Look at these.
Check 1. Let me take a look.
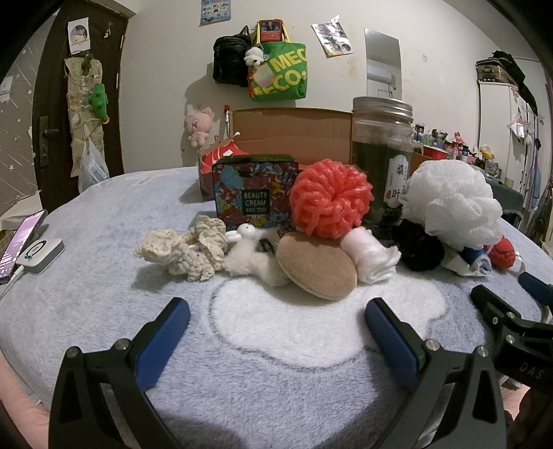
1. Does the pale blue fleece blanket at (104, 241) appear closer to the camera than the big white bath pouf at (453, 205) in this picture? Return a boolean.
False
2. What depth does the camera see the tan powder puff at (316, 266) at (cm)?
Roughly 11.7 cm
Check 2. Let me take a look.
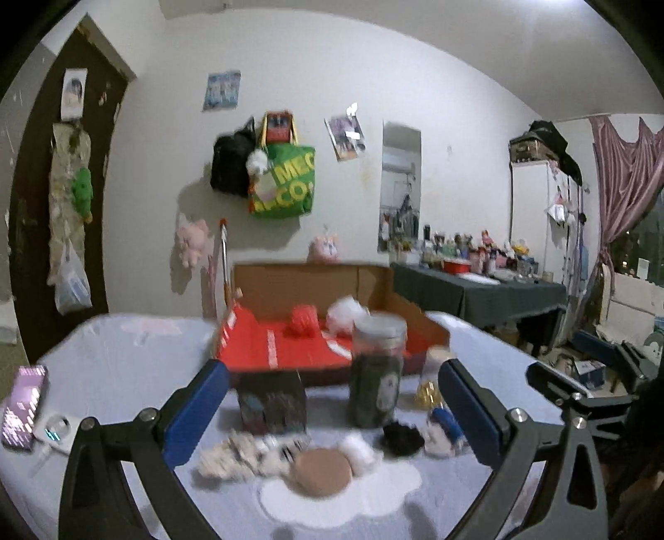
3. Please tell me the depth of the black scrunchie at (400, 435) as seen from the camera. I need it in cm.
Roughly 21.4 cm
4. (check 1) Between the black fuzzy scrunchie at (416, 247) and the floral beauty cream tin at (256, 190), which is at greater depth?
The floral beauty cream tin
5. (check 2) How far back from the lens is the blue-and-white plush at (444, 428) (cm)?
Roughly 24.1 cm
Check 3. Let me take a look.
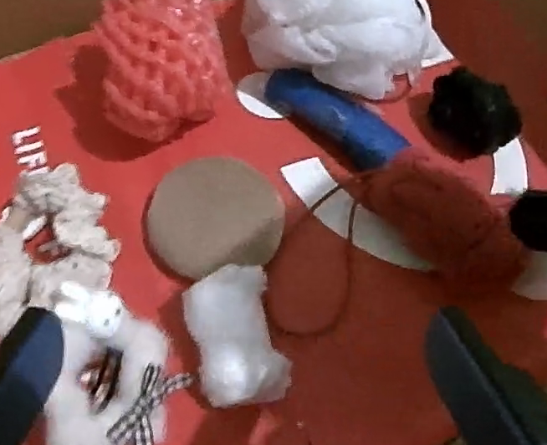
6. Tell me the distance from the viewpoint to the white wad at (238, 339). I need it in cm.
Roughly 16.6 cm
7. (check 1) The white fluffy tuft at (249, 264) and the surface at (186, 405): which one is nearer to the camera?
The surface at (186, 405)
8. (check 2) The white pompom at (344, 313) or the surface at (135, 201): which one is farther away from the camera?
The surface at (135, 201)
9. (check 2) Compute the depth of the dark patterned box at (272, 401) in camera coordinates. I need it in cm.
Roughly 22.3 cm
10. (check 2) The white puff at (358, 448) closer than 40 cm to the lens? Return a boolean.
True
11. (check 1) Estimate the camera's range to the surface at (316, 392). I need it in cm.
Roughly 6.9 cm
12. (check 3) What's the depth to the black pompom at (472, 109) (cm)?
Roughly 22.4 cm
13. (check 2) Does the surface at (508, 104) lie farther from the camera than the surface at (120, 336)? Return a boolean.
True
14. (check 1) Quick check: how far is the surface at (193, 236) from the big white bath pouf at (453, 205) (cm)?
Roughly 18.9 cm
